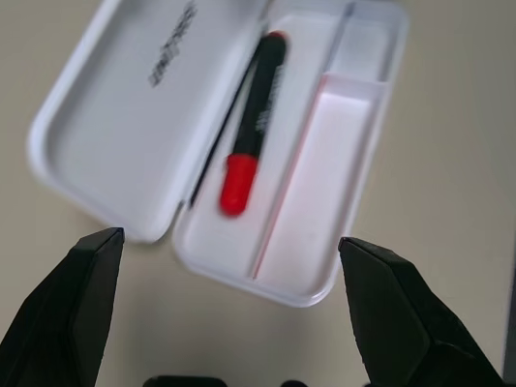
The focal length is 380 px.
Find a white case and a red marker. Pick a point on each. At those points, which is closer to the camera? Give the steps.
White case: at (121, 140), depth ~ 17.9 cm
Red marker: at (243, 160), depth ~ 21.6 cm
Depths: 17.9 < 21.6
Answer: white case
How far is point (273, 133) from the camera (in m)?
0.228
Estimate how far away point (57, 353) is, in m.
0.079
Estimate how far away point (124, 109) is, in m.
0.177
